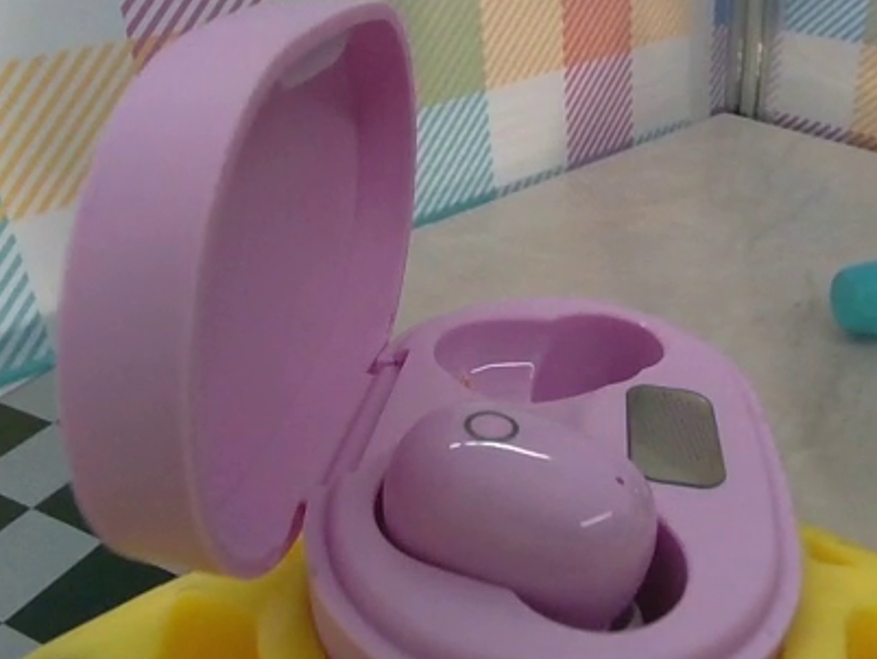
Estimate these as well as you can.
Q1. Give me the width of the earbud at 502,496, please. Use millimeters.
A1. 13 mm

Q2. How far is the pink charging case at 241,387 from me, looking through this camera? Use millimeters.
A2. 74 mm

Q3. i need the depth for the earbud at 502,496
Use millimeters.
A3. 60 mm

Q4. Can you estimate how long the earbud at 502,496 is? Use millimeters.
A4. 20 mm

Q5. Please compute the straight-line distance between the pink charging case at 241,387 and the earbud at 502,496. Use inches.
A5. 1.1 in

